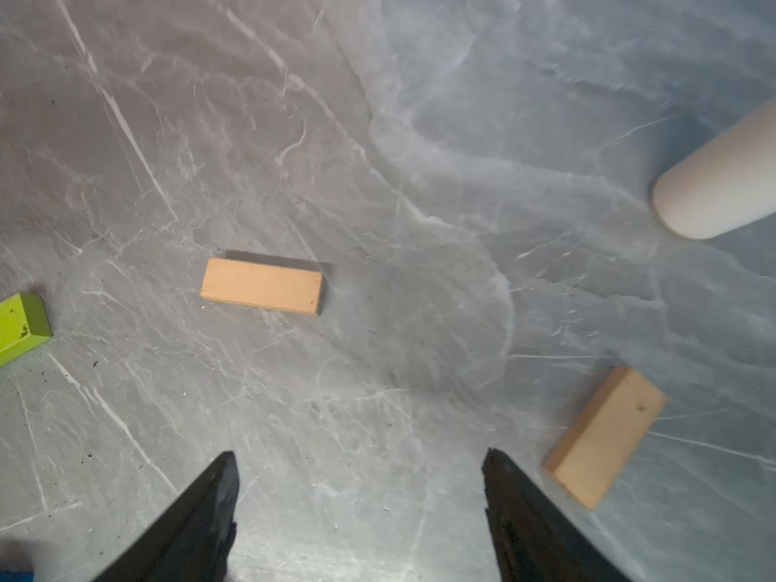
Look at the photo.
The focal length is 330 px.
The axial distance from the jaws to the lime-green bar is 11 centimeters.
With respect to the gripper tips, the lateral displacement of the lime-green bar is 22 centimeters to the left.
